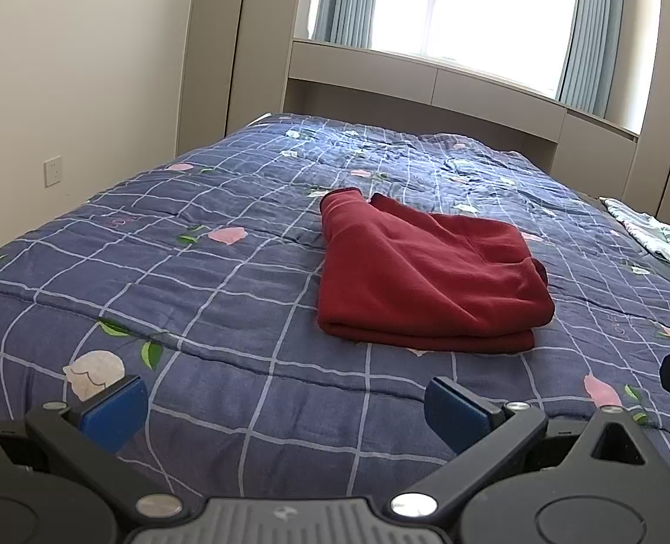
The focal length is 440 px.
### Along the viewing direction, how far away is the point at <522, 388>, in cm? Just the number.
31.2

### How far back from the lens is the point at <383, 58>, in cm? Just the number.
189.0

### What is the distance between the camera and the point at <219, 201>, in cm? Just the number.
56.9

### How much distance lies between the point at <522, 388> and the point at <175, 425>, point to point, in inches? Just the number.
10.0

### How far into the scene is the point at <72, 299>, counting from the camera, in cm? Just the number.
30.2

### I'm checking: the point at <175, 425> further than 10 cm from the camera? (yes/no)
yes

